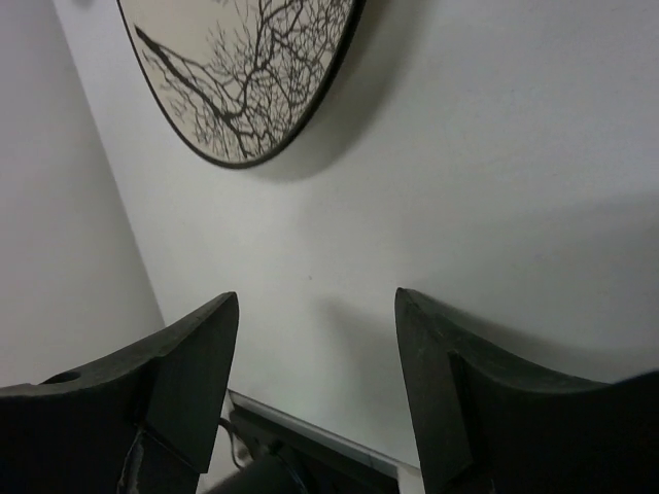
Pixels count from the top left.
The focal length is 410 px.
What's the distance to the spot at <429, 367> from the camera position? Answer in a sentence.
The camera sees the spot at <429, 367> at a depth of 101 millimeters.
What's the length of the vector from the spot at <9, 201> to the spot at <259, 379>? Answer in a sentence.
The spot at <9, 201> and the spot at <259, 379> are 347 millimeters apart.
Of the two, the spot at <187, 302> and the spot at <78, 145>, which is closest to the camera? Answer in a sentence.
In the depth comparison of the spot at <187, 302> and the spot at <78, 145>, the closer one is the spot at <187, 302>.
how far away is the spot at <78, 145> from the spot at <32, 135>
Answer in a sentence.
The Euclidean distance from the spot at <32, 135> to the spot at <78, 145> measures 43 millimeters.
Depth reading at the spot at <323, 369>? Answer in a sentence.
Seen from the camera, the spot at <323, 369> lies at a depth of 209 millimeters.
